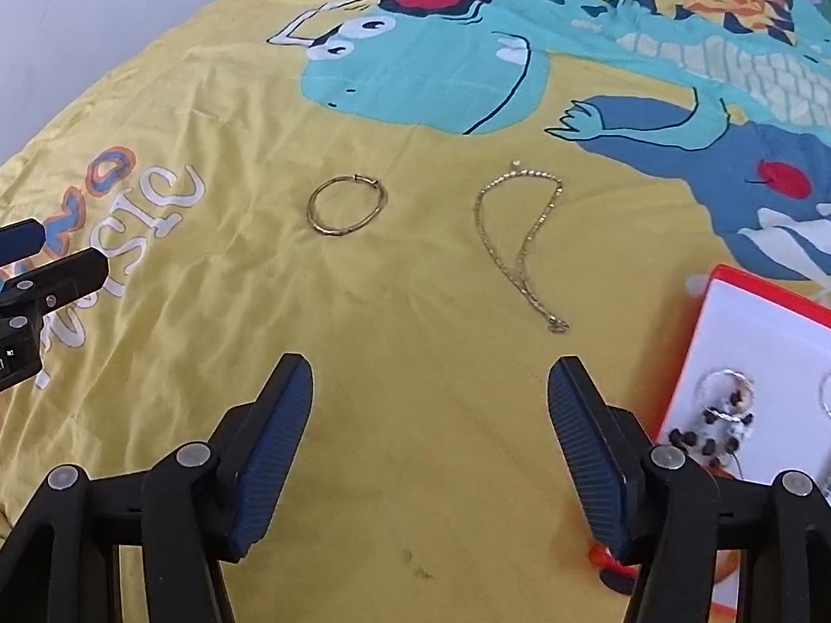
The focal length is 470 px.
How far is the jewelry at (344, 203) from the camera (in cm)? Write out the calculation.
True size ≈ 7.3 cm
Edges: (309, 221), (382, 185)
Apparent size = sqrt((382 - 309)^2 + (221 - 185)^2) = 81 px
Depth = focal length * true size / apparent size = 470 * 7.3 / 81 = 42.4 cm
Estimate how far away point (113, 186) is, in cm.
47.0
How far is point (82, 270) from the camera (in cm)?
16.0
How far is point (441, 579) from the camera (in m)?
0.21
